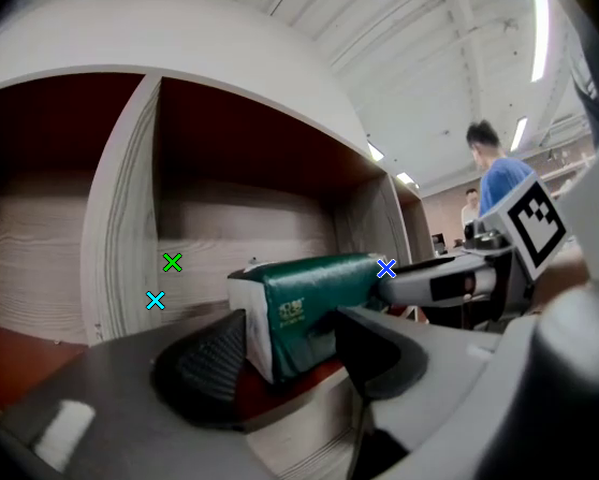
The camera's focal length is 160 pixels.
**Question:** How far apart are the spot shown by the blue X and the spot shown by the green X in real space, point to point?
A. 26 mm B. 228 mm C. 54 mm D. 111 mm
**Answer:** B. 228 mm

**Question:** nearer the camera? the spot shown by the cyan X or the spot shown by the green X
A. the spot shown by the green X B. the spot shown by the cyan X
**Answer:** B. the spot shown by the cyan X

